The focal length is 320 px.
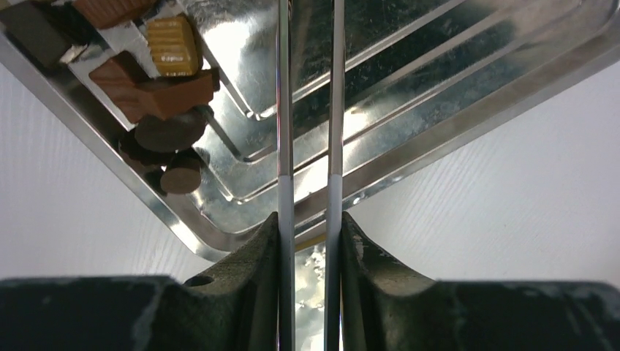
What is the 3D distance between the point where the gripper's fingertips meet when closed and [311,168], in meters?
0.074

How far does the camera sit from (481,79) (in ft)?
0.687

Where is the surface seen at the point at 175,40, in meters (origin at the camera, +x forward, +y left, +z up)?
(0.152, 0.068, 0.066)

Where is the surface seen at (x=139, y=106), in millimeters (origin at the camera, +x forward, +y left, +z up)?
(169, 95, 38)

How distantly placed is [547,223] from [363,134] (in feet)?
0.649

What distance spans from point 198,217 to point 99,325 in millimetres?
199

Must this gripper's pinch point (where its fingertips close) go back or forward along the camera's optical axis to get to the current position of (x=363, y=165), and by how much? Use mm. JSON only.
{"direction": "forward", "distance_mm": 75}

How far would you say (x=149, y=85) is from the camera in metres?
0.159

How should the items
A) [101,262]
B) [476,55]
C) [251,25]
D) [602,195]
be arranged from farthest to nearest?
[602,195] > [101,262] > [476,55] > [251,25]

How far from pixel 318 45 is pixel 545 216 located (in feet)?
0.805

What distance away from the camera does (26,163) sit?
190 millimetres

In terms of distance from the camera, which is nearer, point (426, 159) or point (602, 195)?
point (426, 159)

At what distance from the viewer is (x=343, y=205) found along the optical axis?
0.749 ft

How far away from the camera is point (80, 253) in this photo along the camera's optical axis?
0.223m

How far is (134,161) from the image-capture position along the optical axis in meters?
0.173

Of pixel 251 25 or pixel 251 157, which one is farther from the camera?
pixel 251 157

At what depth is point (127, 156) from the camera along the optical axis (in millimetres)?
171

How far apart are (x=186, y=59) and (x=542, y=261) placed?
13.60 inches

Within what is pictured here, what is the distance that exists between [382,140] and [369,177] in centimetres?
2.8

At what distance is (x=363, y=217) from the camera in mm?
247

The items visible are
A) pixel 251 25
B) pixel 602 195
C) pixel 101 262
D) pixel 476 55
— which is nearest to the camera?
pixel 251 25

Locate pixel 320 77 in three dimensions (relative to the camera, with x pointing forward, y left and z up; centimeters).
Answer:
(19.4, -0.3, 6.1)

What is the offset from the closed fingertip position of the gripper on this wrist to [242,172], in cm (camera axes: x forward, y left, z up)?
(6.5, 4.7, 2.1)

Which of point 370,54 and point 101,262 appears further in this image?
point 101,262

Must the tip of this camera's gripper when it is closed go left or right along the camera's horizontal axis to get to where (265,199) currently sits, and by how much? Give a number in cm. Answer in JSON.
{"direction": "left", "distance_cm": 3.3}

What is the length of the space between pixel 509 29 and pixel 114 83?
234 millimetres

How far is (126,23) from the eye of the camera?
164 millimetres
